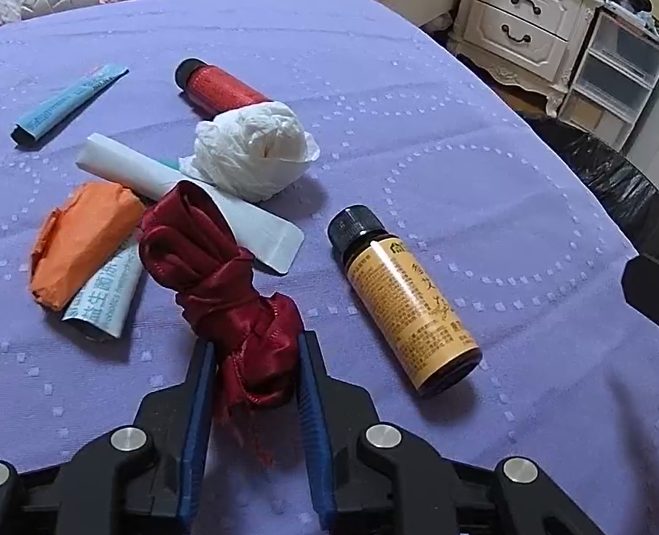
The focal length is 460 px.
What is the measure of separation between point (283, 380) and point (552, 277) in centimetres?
13.2

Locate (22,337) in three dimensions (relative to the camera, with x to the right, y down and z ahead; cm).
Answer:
(-10.1, 2.5, 12.5)

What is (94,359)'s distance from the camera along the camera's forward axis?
0.127 m

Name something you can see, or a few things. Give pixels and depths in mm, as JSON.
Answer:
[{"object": "blue wrapper", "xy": [67, 104], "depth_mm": 197}, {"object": "red bottle", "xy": [219, 85], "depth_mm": 203}, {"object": "white crumpled wad", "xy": [255, 148], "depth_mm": 162}, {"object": "amber bottle", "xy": [403, 309], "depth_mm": 139}, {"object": "orange packet", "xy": [82, 243], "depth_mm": 133}, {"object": "white tube", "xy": [261, 231], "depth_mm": 165}]

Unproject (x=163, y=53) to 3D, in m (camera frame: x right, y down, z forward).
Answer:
(-0.103, -0.138, 0.254)

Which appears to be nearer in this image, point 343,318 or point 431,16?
point 343,318

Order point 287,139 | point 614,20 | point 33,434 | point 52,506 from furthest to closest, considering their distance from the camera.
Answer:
point 614,20
point 287,139
point 33,434
point 52,506

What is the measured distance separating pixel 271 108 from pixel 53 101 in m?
0.126

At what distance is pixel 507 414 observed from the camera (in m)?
0.142

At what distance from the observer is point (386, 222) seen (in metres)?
0.187

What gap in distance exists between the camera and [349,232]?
0.159 m

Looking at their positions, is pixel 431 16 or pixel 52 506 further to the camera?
pixel 431 16

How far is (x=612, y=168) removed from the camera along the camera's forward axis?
0.422 meters

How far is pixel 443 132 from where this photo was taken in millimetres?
236

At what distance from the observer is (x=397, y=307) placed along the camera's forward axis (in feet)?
0.462

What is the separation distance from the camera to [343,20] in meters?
0.325

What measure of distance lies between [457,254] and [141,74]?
20.2cm

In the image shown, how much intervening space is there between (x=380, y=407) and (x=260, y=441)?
0.126 feet
